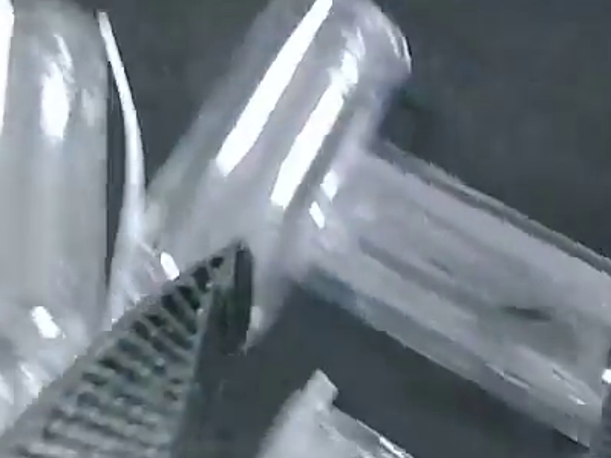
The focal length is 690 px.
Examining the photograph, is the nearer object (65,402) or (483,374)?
(65,402)

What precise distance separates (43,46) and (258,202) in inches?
3.47

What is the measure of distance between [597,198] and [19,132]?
0.551 ft

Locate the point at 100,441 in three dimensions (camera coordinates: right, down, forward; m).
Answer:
(-0.026, 0.027, 0.091)

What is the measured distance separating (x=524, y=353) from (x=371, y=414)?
0.043m

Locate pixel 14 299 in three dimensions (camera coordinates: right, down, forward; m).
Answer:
(-0.080, 0.019, 0.199)

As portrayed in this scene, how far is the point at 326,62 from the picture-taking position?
0.191 m

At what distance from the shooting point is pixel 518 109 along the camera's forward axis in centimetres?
19.1

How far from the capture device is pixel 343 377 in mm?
185

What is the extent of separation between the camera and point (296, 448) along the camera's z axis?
180 mm

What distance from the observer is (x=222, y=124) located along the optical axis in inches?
7.76

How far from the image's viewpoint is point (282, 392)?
0.610ft

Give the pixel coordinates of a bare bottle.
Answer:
[487, 278]

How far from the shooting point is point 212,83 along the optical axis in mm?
205

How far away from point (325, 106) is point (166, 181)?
5.1 centimetres

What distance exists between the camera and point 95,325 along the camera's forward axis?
0.643ft

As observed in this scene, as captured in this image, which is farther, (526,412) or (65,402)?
(526,412)
